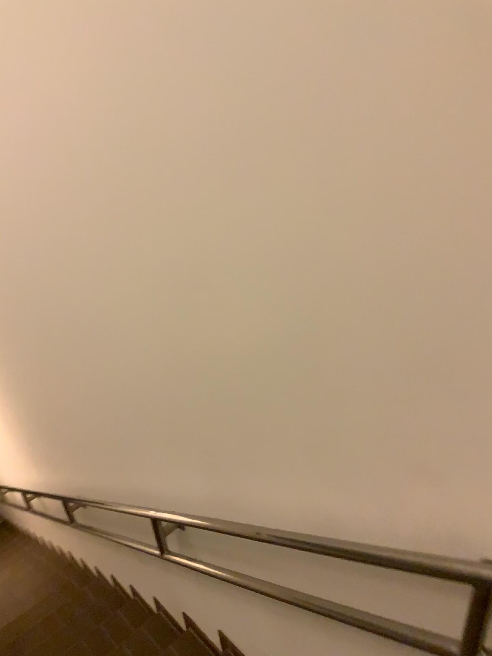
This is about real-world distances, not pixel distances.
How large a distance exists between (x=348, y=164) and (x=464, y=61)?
200mm

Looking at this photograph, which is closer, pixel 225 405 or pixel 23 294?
pixel 225 405

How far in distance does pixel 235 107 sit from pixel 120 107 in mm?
360

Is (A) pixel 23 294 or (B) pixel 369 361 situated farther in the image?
(A) pixel 23 294

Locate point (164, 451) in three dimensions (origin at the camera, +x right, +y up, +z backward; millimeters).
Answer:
(-258, -415, -1742)

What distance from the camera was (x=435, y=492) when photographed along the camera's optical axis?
88 cm

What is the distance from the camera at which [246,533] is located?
1.47 meters

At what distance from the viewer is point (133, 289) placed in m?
1.42

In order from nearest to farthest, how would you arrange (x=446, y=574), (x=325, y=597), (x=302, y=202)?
1. (x=302, y=202)
2. (x=446, y=574)
3. (x=325, y=597)

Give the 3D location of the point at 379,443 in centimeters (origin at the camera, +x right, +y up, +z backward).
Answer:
(23, -21, -94)

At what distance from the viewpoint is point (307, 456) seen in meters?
1.13

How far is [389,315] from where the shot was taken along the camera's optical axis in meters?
0.80

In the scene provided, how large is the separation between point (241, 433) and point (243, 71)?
80 centimetres

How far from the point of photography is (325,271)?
863mm

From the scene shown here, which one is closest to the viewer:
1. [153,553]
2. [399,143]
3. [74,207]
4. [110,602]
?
[399,143]

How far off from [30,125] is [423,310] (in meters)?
1.21

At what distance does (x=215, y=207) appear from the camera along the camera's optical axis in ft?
3.31

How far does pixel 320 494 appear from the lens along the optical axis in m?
1.15

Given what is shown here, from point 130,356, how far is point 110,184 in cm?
55

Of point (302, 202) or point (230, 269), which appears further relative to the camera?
point (230, 269)

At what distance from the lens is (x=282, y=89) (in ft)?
2.55

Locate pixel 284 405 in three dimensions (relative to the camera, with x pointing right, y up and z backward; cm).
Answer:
(8, -17, -111)

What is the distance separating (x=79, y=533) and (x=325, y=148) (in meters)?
3.37
